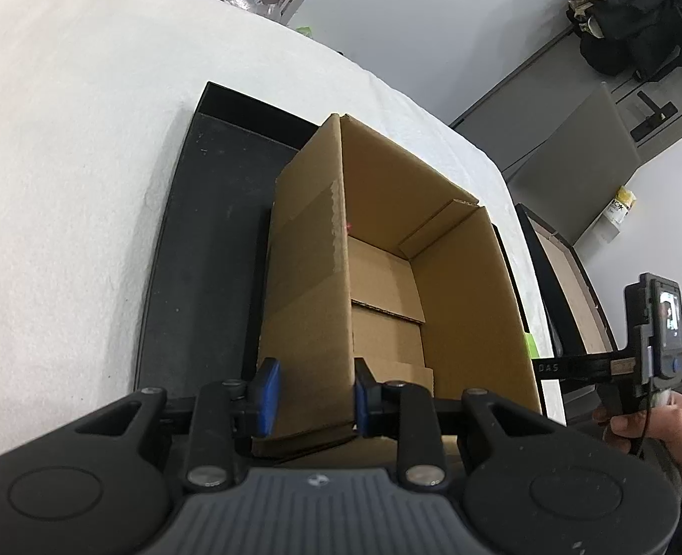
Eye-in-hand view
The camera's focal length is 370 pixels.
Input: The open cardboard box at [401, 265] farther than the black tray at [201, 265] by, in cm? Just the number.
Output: 9.5
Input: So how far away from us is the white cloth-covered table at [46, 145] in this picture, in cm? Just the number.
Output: 19.4
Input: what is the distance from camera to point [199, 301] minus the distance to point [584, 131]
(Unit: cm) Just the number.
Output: -48.4
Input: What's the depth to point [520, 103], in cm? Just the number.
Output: 132.5
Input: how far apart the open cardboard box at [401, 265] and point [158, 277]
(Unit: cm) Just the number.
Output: 20.4
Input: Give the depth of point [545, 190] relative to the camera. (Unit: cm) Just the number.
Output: 81.4
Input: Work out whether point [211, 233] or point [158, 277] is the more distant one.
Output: point [211, 233]
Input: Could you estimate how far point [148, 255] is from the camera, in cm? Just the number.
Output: 21.3
